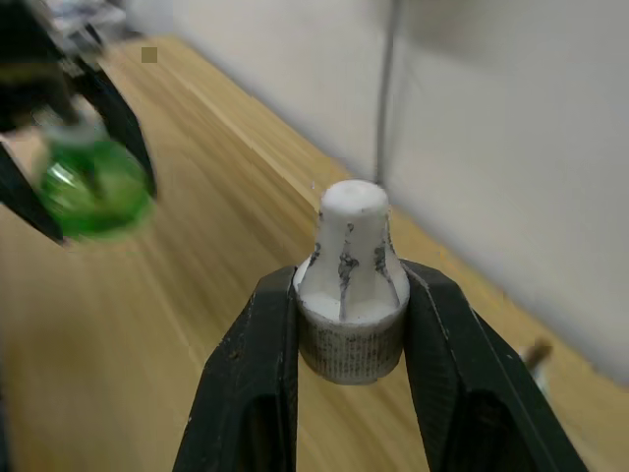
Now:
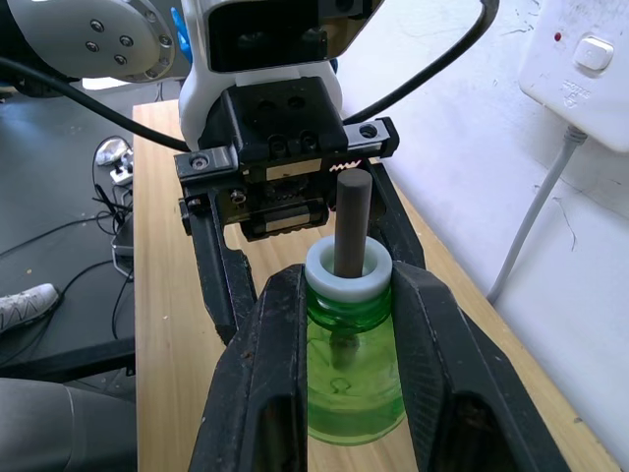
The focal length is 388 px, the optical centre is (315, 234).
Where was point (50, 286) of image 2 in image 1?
out of view
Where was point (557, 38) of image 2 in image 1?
out of view
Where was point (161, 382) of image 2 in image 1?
[30, 336]
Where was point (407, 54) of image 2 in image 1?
out of view
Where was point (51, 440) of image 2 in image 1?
out of view
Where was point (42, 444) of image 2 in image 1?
out of view
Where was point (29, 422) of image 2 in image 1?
out of view
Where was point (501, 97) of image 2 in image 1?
out of view
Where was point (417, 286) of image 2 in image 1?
on the gripper
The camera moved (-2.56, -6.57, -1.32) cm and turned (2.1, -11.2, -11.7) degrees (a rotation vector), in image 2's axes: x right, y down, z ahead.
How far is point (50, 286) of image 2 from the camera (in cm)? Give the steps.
Match in image 1: out of view, so can't triangulate
Depth ~ 106.0 cm
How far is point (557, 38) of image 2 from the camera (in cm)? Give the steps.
Match in image 1: out of view, so can't triangulate
Depth ~ 20.4 cm
